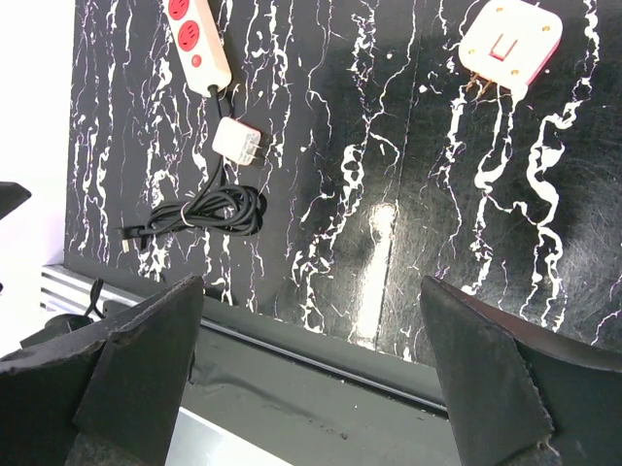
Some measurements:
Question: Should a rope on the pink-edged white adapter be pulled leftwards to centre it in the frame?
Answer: yes

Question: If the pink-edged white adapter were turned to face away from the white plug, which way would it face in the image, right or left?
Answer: right

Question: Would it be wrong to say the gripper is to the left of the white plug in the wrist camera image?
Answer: yes

